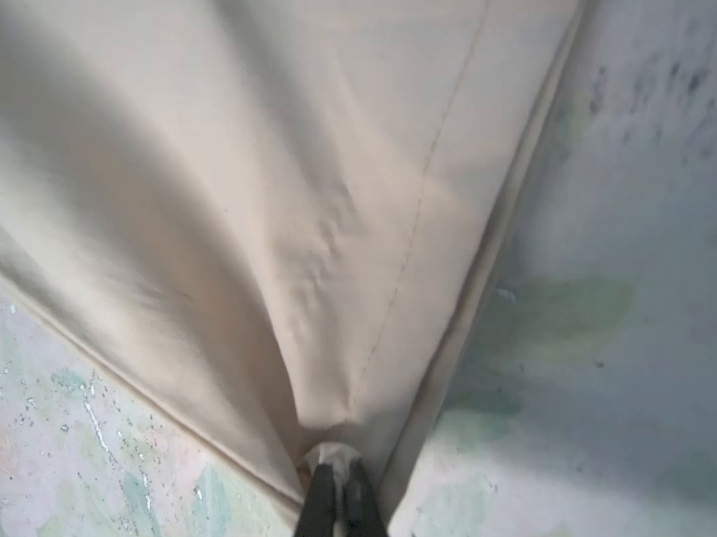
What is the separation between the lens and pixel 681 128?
0.10 metres

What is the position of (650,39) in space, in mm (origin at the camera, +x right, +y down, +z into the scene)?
(83, -62, 106)

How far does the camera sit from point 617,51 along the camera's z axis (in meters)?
0.11

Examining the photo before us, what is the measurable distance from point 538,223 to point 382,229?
5.0 cm

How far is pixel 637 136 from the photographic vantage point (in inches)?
4.22

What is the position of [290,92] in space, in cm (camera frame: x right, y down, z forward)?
(-2.4, -5.7, 11.7)

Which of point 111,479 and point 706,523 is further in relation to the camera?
point 111,479

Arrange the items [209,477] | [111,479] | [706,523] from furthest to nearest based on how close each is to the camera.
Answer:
[111,479] → [209,477] → [706,523]

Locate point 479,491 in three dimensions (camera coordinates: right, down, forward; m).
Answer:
(0.043, 0.076, 0.120)

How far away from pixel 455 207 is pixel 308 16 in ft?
0.26

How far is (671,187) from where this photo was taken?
4.11 inches

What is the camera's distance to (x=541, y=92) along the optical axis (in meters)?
0.11

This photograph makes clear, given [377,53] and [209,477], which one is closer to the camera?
[377,53]

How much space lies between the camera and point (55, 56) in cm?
14.2

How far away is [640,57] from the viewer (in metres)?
0.11

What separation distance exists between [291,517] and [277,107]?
0.499 feet

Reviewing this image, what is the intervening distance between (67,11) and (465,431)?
22.9 centimetres

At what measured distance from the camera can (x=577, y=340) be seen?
111 millimetres

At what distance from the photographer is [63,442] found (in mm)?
198

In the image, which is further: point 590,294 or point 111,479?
point 111,479

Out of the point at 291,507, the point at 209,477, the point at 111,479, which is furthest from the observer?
the point at 111,479

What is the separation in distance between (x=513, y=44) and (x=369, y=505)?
0.433 feet

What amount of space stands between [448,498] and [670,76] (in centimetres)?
14.4
